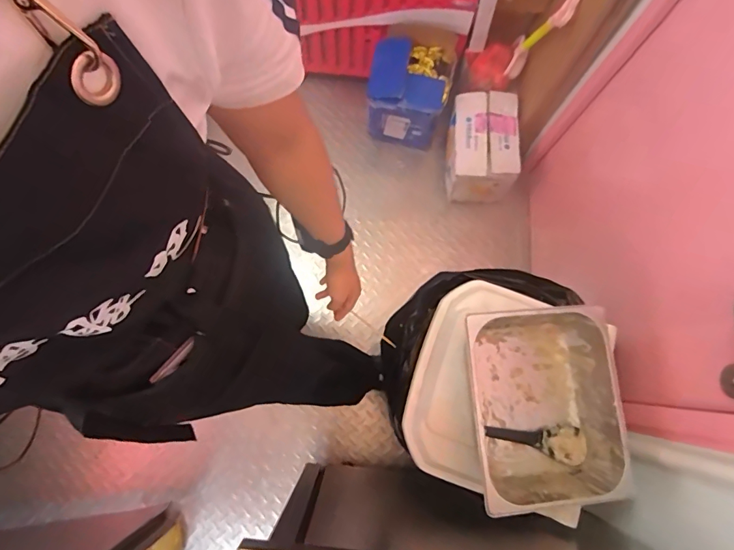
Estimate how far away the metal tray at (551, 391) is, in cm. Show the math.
Edges: (572, 306), (573, 527)
Real size ≈ 40.3 cm
Size in pixels = sqrt((573 - 572)^2 + (527 - 306)^2) = 221 px
Focal length ≈ 420 px
Distance = focal length * real size / size in pixels = 420 * 40.3 / 221 = 76.6 cm
